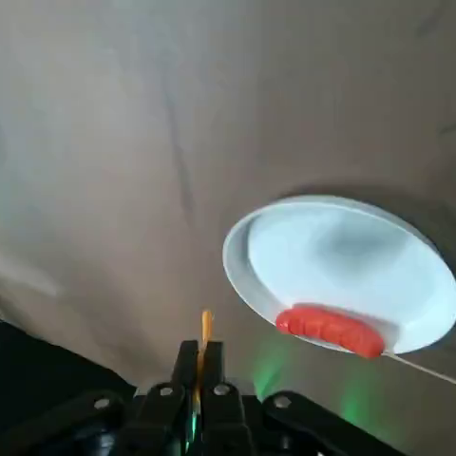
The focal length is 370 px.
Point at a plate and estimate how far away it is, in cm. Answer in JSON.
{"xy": [338, 254], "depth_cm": 29.2}
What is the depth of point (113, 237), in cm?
42.5
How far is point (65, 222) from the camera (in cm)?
44.9
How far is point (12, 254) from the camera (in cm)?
59.1
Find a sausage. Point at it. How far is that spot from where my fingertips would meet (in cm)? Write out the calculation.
Where the fingertips would meet: pixel (204, 358), depth: about 15.6 cm
Sausage: pixel (306, 320), depth: about 34.2 cm
Ahead = object depth - fingertip depth = 34.2 - 15.6 = 18.6 cm
Right of the fingertips: about 8.5 cm
Down from the fingertips: about 3.0 cm
Straight-line distance = sqrt(ahead^2 + right^2 + down^2) = sqrt(18.6^2 + 8.5^2 + 3.0^2) = 20.7 cm
